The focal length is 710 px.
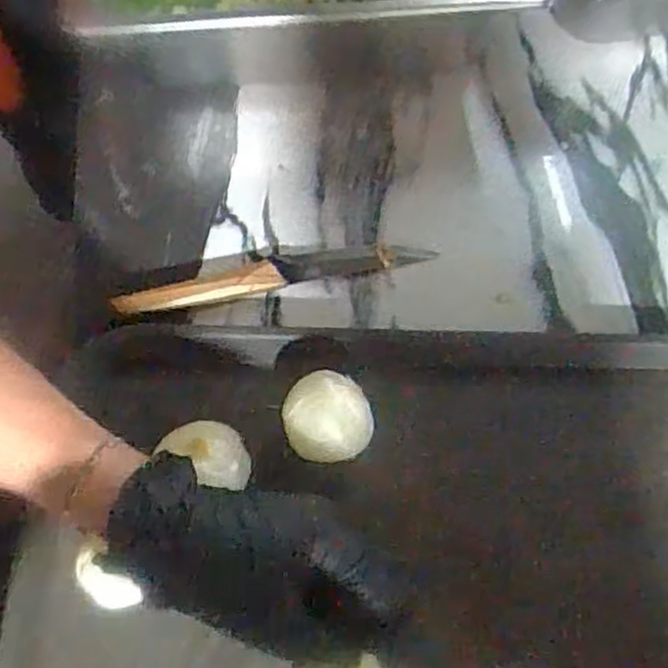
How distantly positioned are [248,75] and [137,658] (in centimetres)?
41.3

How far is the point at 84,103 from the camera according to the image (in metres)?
0.531

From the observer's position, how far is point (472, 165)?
53.6cm

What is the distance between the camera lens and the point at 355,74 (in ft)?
1.819

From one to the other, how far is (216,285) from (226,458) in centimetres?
12.1

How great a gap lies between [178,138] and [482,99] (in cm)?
23.6

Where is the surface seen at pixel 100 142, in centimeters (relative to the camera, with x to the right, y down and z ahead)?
(-17.2, -14.1, 52.3)

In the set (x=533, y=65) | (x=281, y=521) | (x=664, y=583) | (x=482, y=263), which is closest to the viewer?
(x=281, y=521)

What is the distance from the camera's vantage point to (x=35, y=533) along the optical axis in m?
0.367

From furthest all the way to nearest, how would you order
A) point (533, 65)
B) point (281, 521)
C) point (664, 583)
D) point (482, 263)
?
point (533, 65)
point (482, 263)
point (664, 583)
point (281, 521)

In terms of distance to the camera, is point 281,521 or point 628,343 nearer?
point 281,521

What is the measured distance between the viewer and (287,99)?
550mm

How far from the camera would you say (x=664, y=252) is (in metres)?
0.506

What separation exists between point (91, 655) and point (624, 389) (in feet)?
1.183

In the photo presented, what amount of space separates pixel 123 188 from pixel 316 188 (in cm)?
13.7

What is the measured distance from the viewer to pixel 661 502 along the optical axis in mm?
446

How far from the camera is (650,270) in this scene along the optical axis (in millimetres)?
499

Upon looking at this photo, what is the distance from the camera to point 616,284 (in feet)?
1.622

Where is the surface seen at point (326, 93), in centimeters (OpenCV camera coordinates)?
(-0.6, -18.7, 55.3)

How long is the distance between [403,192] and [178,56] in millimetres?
205

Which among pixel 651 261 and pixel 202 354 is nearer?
pixel 202 354

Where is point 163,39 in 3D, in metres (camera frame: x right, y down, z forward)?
(-0.131, -0.226, 0.547)

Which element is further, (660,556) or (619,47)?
(619,47)
